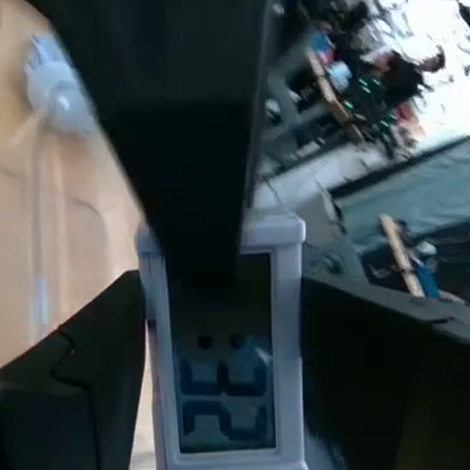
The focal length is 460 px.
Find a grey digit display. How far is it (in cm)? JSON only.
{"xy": [221, 329], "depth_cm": 9.6}
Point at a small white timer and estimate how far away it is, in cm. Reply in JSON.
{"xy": [228, 421], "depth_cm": 10.0}
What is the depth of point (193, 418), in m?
0.100
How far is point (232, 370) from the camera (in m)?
0.098
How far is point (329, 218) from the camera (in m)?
3.761
